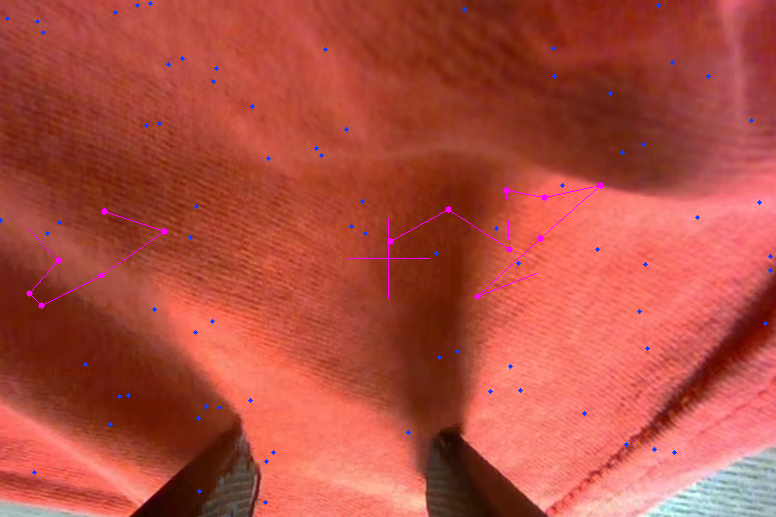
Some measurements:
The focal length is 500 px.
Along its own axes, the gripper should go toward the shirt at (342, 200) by 0 cm to the right and 5 cm up.
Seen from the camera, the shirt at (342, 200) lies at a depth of 7 cm.
